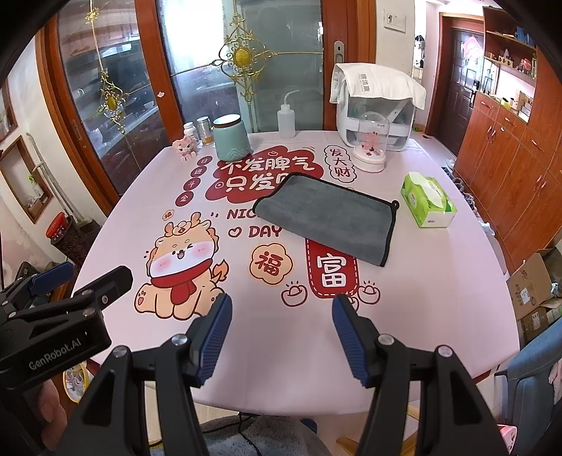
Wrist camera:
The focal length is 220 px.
1. Give the pixel coordinates of a pink tablecloth. Answer "n/a" if you can't see it.
(422, 298)
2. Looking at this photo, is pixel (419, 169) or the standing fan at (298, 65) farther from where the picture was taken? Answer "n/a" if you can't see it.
n/a
3. Give a pixel on any towel, and its distance along the optical axis in inches. Answer "n/a" if you can't see it.
(327, 218), 17.6 in
